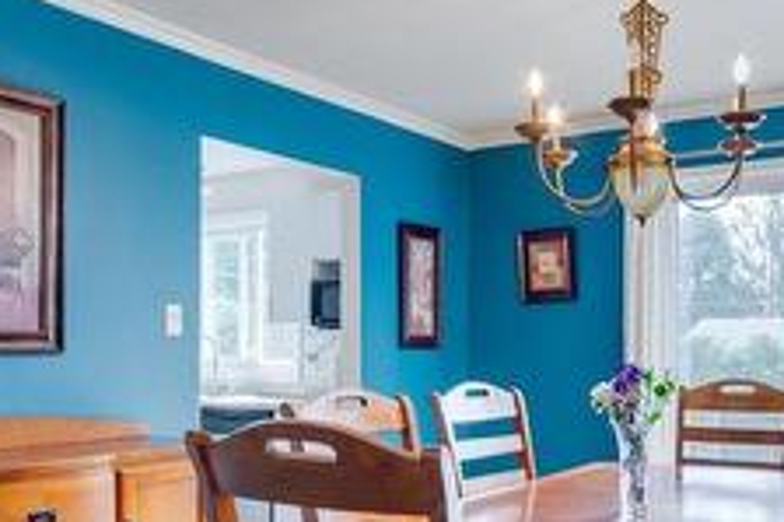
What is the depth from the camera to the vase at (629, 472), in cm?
235.6
